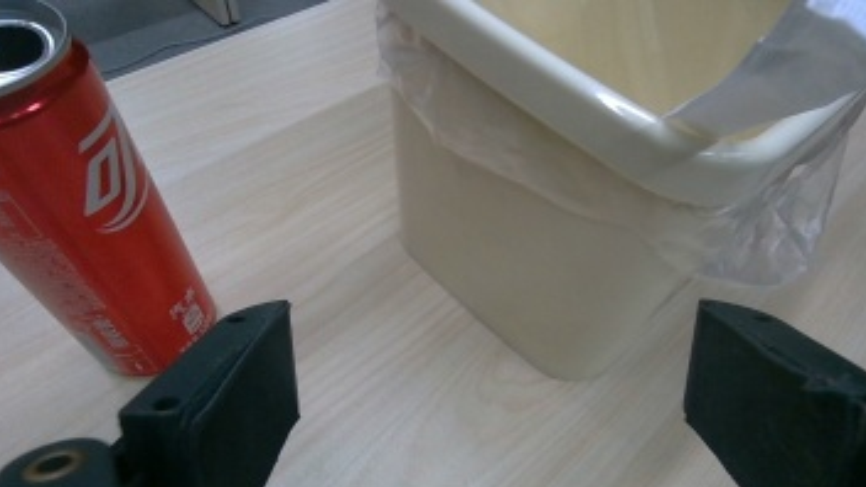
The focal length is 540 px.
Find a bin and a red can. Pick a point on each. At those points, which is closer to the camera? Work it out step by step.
Bin: at (574, 202), depth ≈ 17.4 cm
Red can: at (40, 180), depth ≈ 15.0 cm
Compare the depths: 15.0 < 17.4
Closer: red can
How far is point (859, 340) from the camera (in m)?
0.291
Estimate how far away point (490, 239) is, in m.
0.226
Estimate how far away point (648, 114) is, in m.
0.140
